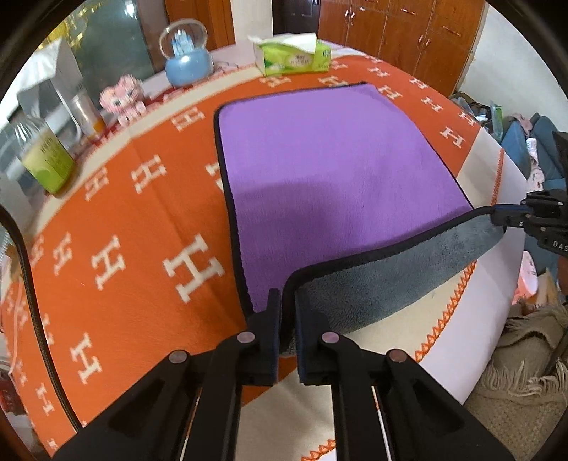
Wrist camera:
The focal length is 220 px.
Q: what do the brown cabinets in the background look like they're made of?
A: brown wood
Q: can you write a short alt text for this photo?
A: a robot gripper folds a purple cloth with black edging on an orange patterned table.
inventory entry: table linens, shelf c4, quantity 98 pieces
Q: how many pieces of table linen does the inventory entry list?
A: 98 pieces
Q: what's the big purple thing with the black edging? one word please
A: cloth
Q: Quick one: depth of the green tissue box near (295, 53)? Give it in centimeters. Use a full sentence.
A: The estimated depth of the green tissue box near (295, 53) from the camera is 28.5 centimetres.
